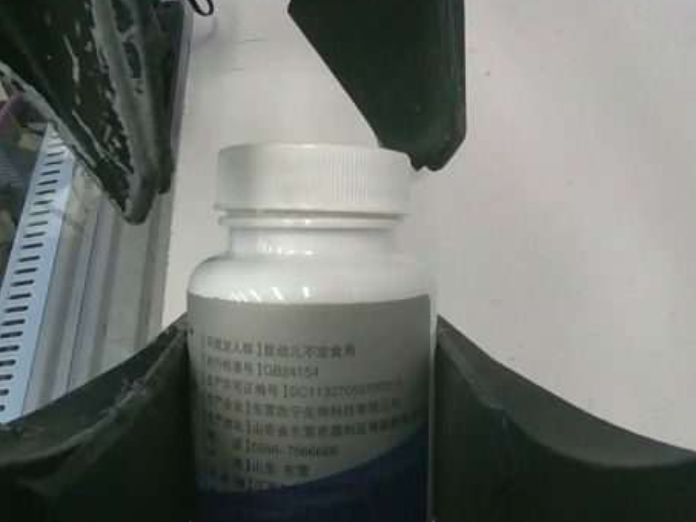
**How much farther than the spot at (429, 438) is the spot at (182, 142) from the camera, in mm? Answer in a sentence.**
The depth gap between the spot at (429, 438) and the farther spot at (182, 142) is 382 millimetres.

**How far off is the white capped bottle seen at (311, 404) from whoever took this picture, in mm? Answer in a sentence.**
From where the picture was taken, the white capped bottle seen at (311, 404) is about 98 millimetres away.

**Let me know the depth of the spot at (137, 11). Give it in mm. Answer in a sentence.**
The camera is separated from the spot at (137, 11) by 80 millimetres.

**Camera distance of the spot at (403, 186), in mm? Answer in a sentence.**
The range from the camera to the spot at (403, 186) is 111 millimetres.

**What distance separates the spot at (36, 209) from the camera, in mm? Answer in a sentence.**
Relative to the camera, the spot at (36, 209) sits at a depth of 470 millimetres.

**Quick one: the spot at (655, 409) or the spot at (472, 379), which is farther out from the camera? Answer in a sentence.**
Given the spot at (472, 379) and the spot at (655, 409), the farther one from the lens is the spot at (655, 409).

